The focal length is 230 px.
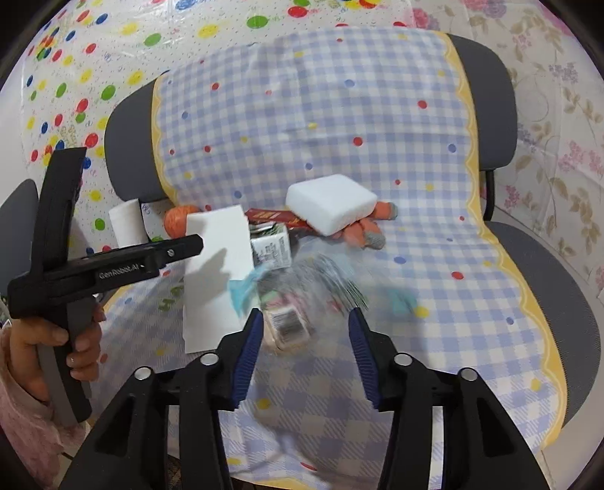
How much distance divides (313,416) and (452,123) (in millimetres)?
423

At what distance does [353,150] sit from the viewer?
335mm

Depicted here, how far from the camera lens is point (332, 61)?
27.3 centimetres

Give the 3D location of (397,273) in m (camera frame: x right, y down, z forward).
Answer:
(0.102, 0.019, 0.242)

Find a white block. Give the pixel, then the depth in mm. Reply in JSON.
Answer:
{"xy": [330, 207], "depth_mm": 246}

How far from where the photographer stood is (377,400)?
0.063 m

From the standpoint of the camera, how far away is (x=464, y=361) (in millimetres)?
144

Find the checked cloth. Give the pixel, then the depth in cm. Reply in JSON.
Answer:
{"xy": [378, 124], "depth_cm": 30.6}

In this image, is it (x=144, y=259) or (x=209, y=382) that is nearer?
(x=209, y=382)

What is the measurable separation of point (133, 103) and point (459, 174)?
66.3 centimetres

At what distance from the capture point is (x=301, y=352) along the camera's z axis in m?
0.173

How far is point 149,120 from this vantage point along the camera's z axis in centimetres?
33.3

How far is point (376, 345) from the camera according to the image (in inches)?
3.30

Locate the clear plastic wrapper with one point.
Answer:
(321, 287)

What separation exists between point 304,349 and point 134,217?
44.5cm

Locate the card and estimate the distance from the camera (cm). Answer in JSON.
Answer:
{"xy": [215, 271], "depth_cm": 22.7}

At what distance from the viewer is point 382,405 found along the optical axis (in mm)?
62

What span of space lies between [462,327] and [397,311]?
67mm

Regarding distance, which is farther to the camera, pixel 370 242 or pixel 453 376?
pixel 370 242

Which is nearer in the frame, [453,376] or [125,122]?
[453,376]

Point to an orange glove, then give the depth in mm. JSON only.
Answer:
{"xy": [370, 230], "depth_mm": 275}

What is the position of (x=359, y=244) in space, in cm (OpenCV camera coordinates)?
(6.4, -1.4, 26.6)
